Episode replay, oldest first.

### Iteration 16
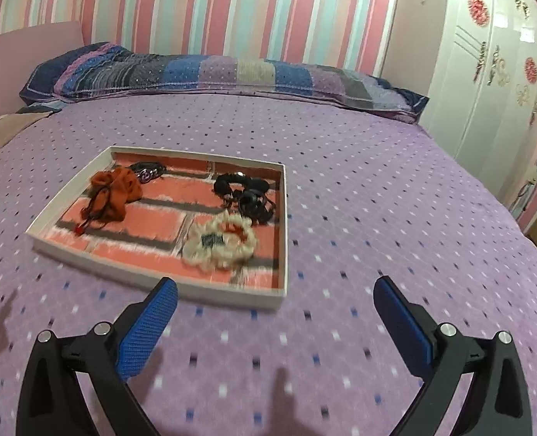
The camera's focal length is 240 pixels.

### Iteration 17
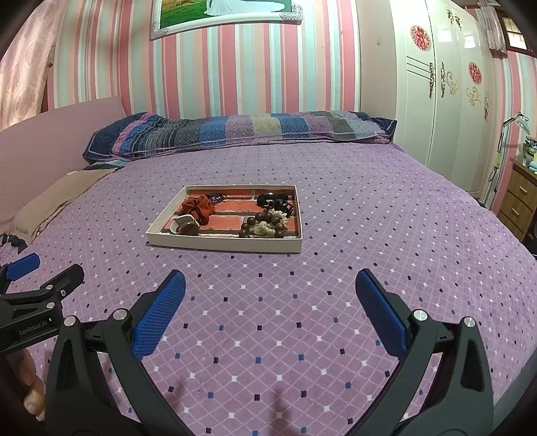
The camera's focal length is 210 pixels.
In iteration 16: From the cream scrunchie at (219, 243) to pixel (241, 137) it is 0.349 m.
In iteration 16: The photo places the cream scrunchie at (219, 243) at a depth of 0.251 m.
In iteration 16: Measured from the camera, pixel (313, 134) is 0.609 m away.
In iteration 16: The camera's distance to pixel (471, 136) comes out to 1.059 m.
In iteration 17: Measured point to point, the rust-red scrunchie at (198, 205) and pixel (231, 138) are 0.793 m apart.
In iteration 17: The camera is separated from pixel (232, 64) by 1.430 m.
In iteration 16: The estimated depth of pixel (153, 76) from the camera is 0.819 m.
